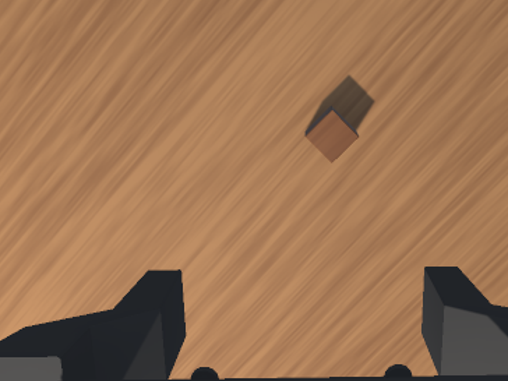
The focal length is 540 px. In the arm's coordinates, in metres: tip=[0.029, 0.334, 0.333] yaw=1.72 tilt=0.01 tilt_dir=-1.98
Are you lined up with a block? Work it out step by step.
Block: pixel (331, 134)
Where the gripper would land: (308, 137)
Offset right in the picture ≈ 0.016 m
Offset up in the picture ≈ 0.007 m
Picture right, in the arm's axes = (cos(yaw), sin(yaw)) = (cos(1.72), sin(1.72)) = (-0.149, 0.989)
Picture up, in the arm's axes = (-sin(yaw), cos(yaw)) = (-0.989, -0.149)
Move = offset right * picture right + offset up * picture up = 0.016 * (-0.149, 0.989) + 0.007 * (-0.989, -0.149) = (-0.009, 0.015) m
Goal = tip + move = (0.029, 0.334) + (-0.009, 0.015) = (0.020, 0.349) m
Length of the move = sqrt((-0.009)^2 + 0.015^2) = 0.017 m
Lined up (within 0.02 m)? 0.017 < 0.02, so yes
